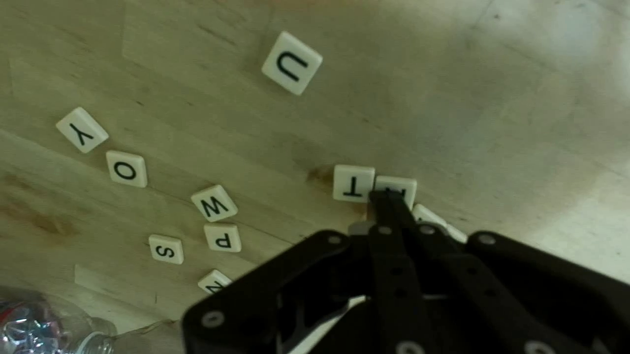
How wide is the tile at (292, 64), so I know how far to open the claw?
1.9 cm
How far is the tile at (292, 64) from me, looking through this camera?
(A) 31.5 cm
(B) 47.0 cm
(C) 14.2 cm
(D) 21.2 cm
(C)
